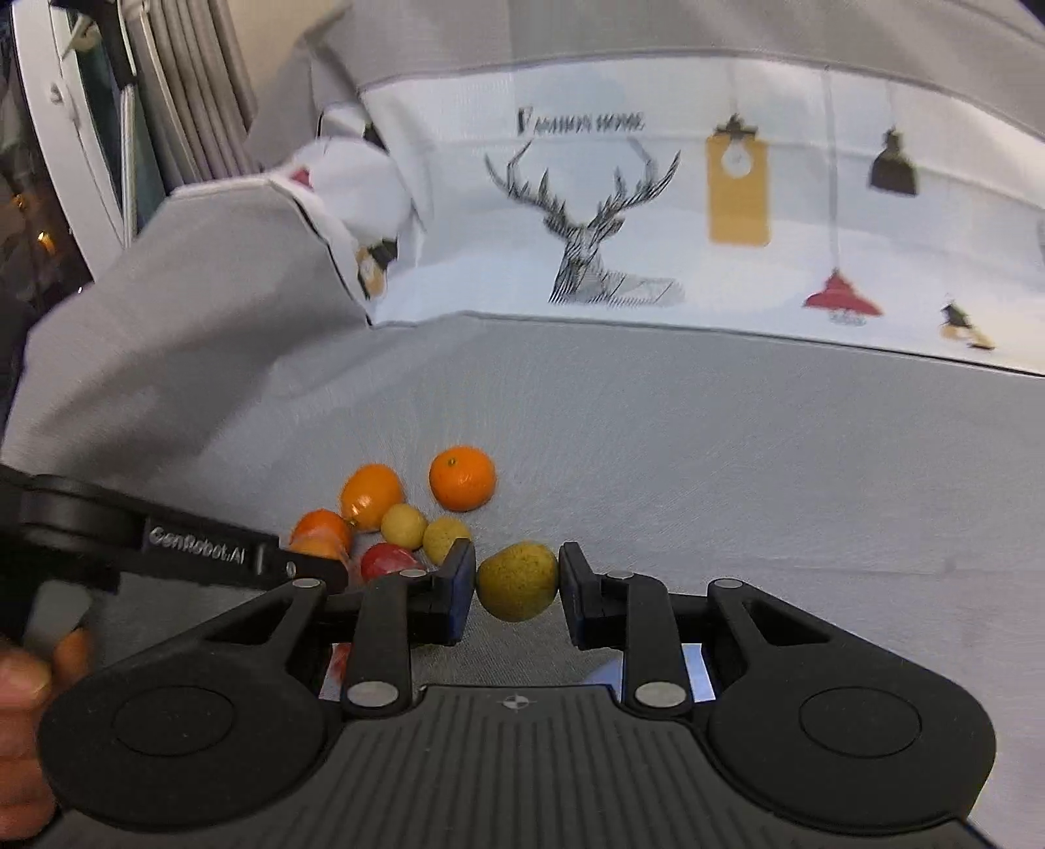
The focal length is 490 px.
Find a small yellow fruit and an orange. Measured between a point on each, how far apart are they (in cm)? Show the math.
Small yellow fruit: pixel (404, 523), depth ≈ 25.8 cm
Orange: pixel (371, 490), depth ≈ 27.0 cm
Difference in the image plane ≈ 2.7 cm
Depth difference = 27.0 - 25.8 = 1.2 cm
Distance = sqrt(difference in the image plane^2 + depth difference^2) = sqrt(2.7^2 + 1.2^2) = 3.0 cm
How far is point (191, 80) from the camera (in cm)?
53.0
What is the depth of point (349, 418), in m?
0.356
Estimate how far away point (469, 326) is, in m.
0.418
